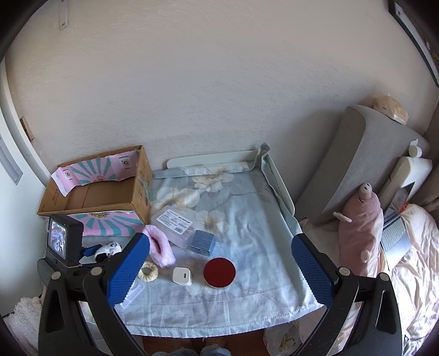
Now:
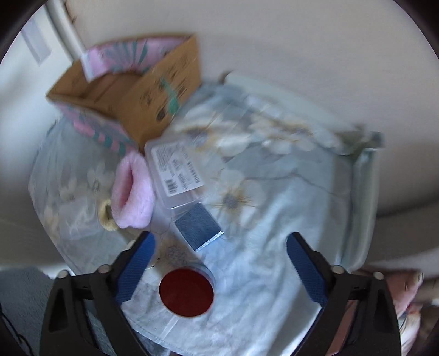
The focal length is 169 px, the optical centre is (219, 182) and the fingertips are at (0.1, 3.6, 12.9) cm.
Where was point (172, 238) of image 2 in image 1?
[191, 260]
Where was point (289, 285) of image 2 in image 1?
[268, 246]
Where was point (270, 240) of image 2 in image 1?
[240, 230]
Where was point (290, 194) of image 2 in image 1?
[235, 205]
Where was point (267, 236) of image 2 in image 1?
[237, 230]
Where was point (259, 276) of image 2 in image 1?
[248, 249]
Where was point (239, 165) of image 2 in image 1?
[201, 208]
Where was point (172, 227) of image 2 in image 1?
[188, 253]
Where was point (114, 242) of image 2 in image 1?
[159, 286]
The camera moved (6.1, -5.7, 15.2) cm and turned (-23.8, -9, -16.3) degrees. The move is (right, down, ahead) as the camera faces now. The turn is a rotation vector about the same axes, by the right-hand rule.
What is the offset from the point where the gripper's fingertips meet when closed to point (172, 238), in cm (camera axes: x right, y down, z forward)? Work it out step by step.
In image 1: (191, 260)
Lens distortion: too large to triangulate
Depth by eye ≈ 19.8 cm
Right of the camera ≈ -5.8 cm
Down from the camera ≈ 6.9 cm
From the fingertips = (right, down, depth) − fingertips = (-5.8, 6.9, 19.8) − (0.1, 3.6, 12.9) = (-5.9, 3.3, 6.9) cm
If I closed now, would that point be between the fingertips? no
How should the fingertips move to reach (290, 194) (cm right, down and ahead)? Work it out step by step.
In image 1: (235, 205)
Lens distortion: too large to triangulate
Depth by eye ≈ 21.4 cm
Right of the camera ≈ 9.7 cm
Down from the camera ≈ 1.6 cm
From the fingertips = (right, down, depth) − fingertips = (9.7, 1.6, 21.4) − (0.1, 3.6, 12.9) = (9.6, -2.0, 8.5) cm
If I closed now, would that point be between the fingertips? no
